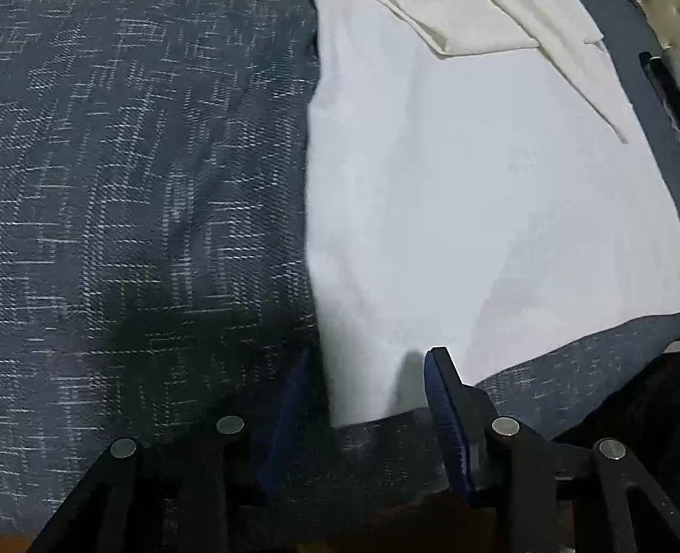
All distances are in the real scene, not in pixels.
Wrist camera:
Give me the direct distance from the spot at pixel <69, 387> to the spot at pixel <390, 374>. -> 4.8 inches
Give me the direct distance from the spot at pixel <350, 144> to the spot at pixel <91, 298>. -> 4.8 inches
Give me the direct distance from the spot at pixel <469, 118> to the spot at pixel <632, 191>. -> 9.8 inches
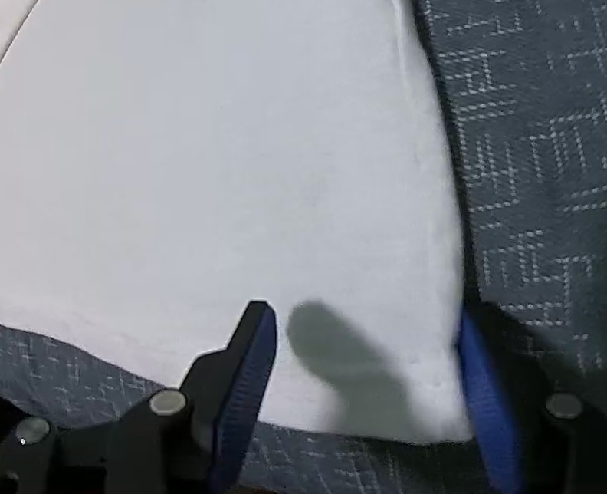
Give me the direct distance from the spot at pixel <204, 112> to the spot at pixel <103, 176>. -> 2.8 inches
Give me the direct distance from the spot at pixel <110, 352> to the spot at pixel <267, 173>. -> 4.7 inches
Give me the direct distance from the spot at pixel <568, 332> to the spot at pixel <244, 137>. -> 4.8 inches
